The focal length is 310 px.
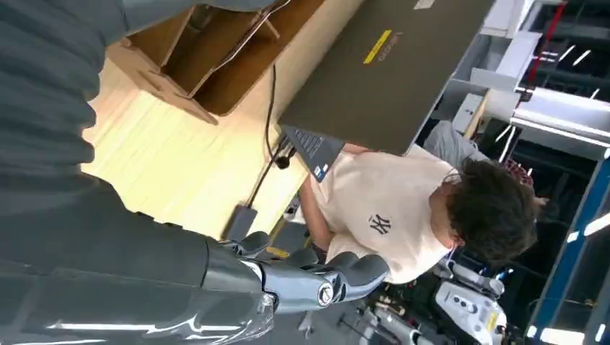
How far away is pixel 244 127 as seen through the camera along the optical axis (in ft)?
1.623

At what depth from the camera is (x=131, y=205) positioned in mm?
386

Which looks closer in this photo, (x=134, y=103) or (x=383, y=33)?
(x=134, y=103)

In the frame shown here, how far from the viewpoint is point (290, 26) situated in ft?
0.999

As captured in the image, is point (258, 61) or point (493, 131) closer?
point (258, 61)

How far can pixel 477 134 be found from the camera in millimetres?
2999

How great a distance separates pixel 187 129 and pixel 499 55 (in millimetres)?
6340

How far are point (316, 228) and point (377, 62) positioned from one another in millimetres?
686

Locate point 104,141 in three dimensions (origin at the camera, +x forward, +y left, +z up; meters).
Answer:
(0.330, 0.215, 0.036)

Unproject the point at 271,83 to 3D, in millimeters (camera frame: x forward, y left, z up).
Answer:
(504, 55, 148)

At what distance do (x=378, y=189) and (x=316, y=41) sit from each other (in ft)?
1.777

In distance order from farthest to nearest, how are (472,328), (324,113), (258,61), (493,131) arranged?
(493,131)
(472,328)
(324,113)
(258,61)

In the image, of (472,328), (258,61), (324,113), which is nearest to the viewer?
(258,61)

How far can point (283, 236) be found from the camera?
2.366 metres

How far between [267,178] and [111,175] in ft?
0.934

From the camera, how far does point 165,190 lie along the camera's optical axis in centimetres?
41.8

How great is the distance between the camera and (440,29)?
1.471ft

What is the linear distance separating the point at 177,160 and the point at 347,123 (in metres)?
0.241

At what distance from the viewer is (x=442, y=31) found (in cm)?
44.4

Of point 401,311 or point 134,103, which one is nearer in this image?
point 134,103

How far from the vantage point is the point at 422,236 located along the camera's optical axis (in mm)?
878

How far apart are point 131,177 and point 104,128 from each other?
69 mm

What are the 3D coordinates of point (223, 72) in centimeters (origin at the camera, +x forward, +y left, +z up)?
(30.6, 8.1, 10.2)
